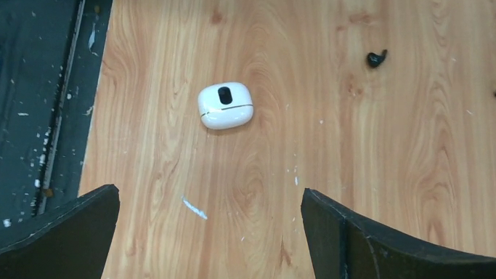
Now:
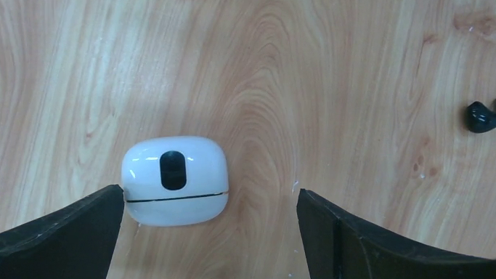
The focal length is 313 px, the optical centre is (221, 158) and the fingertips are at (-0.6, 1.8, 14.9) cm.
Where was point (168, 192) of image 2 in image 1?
[224, 105]
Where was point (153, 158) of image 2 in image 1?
[214, 91]
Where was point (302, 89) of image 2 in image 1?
[280, 59]
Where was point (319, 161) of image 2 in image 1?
[297, 93]
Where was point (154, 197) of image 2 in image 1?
[217, 108]
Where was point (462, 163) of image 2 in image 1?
[374, 85]
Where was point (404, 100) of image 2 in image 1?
[334, 58]
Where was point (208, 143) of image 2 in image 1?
[239, 84]
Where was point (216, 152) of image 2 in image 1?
[243, 87]
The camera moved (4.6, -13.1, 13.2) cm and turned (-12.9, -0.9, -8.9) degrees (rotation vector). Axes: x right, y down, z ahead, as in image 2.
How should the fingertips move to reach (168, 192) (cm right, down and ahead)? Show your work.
Same point in image 1: (224, 105)
Lens distortion: small
Corrected for the turn = (224, 105) rotated by (12.9, 0.9, 8.9) degrees = (244, 30)
Disparity in y = 30 - 192 = -162 px
Pixels from centre = 30 - 158 = -128 px
Depth = (focal length * move down - pixels from centre * move ahead) / disparity = (313 * (-13.1) - (-128) * 13.2) / (-162) = (-4100.3 - (-1689.6)) / (-162) = -2410.7 / (-162) = 14.9 cm
Right of the camera = (x - centre x) * depth / focal length = (168 - 221) * 14.9 / 313 = -2.5 cm
Down from the camera = (y - centre y) * depth / focal length = (192 - 158) * 14.9 / 313 = 1.6 cm
From the fingertips = (right, down, depth) - fingertips = (-2.5, 1.6, 14.9) - (-0.6, 1.8, 14.9) = (-1.9, -0.2, 0.0) cm
Between the fingers? yes
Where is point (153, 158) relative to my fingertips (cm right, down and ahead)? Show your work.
Same point in image 1: (214, 91)
Lens distortion: small
Corrected for the turn = (214, 91) rotated by (12.9, 0.9, 8.9) degrees = (236, 13)
Disparity in y = 13 - 158 = -145 px
Pixels from centre = 13 - 158 = -145 px
Depth = (focal length * move down - pixels from centre * move ahead) / disparity = (313 * (-13.1) - (-145) * 13.2) / (-145) = (-4100.3 - (-1914)) / (-145) = -2186.3 / (-145) = 15.1 cm
Right of the camera = (x - centre x) * depth / focal length = (153 - 221) * 15.1 / 313 = -3.3 cm
Down from the camera = (y - centre y) * depth / focal length = (158 - 158) * 15.1 / 313 = 0.0 cm
From the fingertips = (right, down, depth) - fingertips = (-3.3, 0.0, 15.1) - (-0.6, 1.8, 14.9) = (-2.7, -1.8, 0.2) cm
Between the fingers? maybe
